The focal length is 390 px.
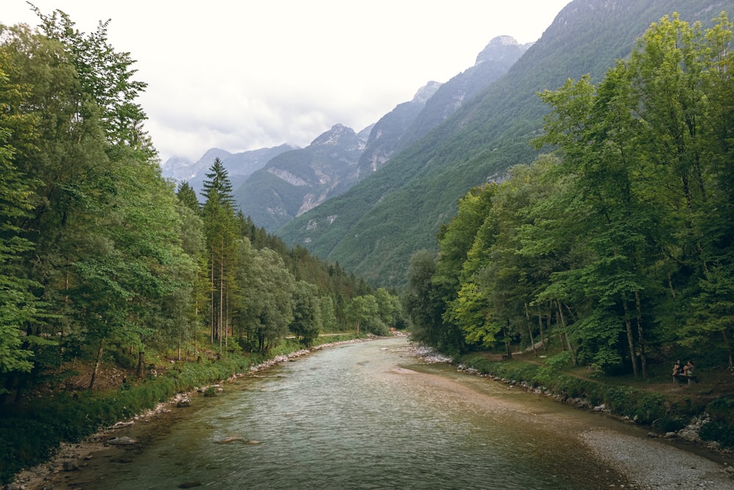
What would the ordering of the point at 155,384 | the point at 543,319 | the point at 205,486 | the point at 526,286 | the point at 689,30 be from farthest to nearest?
the point at 543,319, the point at 526,286, the point at 155,384, the point at 689,30, the point at 205,486

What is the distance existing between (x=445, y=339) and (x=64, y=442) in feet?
155

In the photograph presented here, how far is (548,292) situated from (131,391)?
2750 cm

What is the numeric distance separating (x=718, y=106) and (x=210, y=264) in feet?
153

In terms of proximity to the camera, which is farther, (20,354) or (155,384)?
(155,384)

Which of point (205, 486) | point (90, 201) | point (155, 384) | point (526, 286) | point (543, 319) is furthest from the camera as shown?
point (543, 319)

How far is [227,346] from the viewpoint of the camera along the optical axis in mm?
50156

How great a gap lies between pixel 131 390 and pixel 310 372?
77.9 feet

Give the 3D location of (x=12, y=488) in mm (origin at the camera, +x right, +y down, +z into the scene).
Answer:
(-12062, 8257, 13148)

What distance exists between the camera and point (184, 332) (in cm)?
3109

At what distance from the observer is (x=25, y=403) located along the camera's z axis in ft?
59.2

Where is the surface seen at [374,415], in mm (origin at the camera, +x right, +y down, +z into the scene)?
(487, 10770, 24469)

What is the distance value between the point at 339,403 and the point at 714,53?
3119 cm

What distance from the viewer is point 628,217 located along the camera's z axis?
22938 mm

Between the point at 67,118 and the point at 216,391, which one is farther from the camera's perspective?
the point at 216,391

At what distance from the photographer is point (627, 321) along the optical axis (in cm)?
2344

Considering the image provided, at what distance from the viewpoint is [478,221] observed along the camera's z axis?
55.9m

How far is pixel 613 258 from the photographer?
2180 centimetres

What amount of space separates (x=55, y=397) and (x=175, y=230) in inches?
626

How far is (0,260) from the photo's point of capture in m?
13.2

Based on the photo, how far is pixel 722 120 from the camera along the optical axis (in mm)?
17594

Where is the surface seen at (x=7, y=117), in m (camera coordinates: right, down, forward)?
(-13.34, -4.74, 14.37)

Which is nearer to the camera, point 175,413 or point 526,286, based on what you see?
point 175,413
